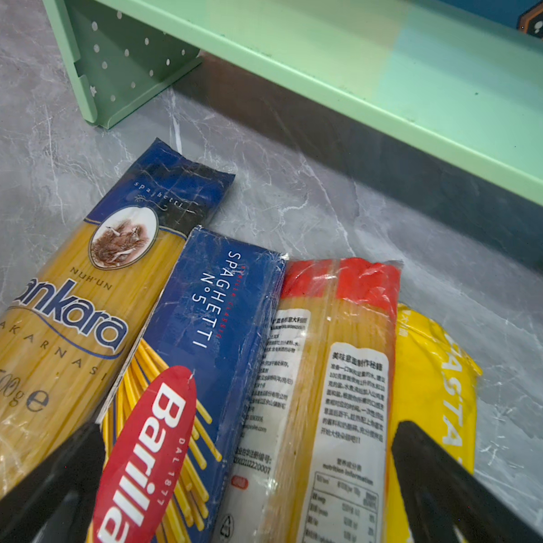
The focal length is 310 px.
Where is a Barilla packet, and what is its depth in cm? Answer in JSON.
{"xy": [174, 410], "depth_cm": 15.2}
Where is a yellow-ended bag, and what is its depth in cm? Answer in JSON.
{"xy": [436, 376], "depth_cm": 19.3}
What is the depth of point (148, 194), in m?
0.235
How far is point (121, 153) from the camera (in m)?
0.295
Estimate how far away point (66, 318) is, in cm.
17.6
